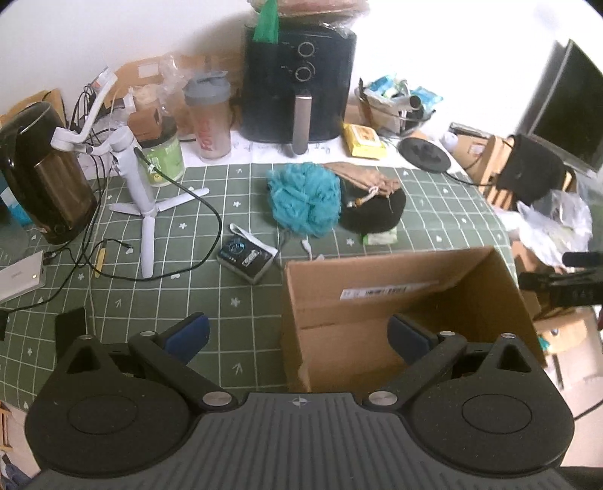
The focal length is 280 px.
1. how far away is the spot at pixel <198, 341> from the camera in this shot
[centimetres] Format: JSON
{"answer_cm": 12.2}
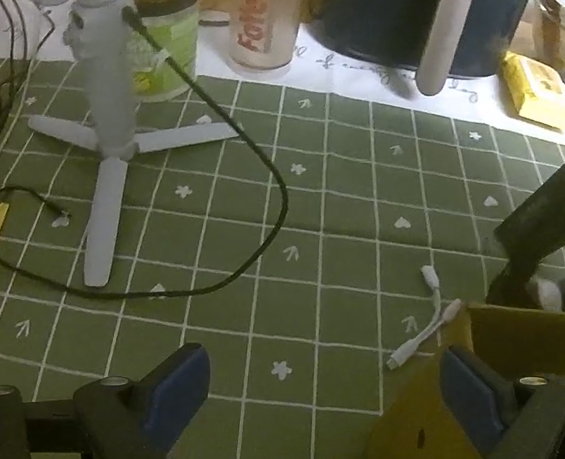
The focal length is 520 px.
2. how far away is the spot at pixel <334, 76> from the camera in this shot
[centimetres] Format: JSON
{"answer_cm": 57.8}
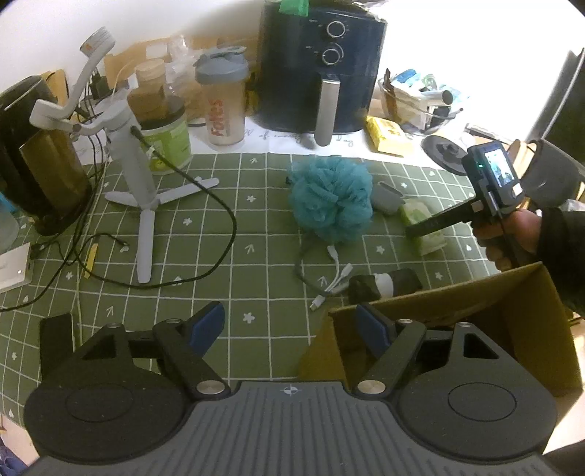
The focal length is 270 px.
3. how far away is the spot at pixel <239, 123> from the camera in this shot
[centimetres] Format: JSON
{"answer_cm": 46.5}
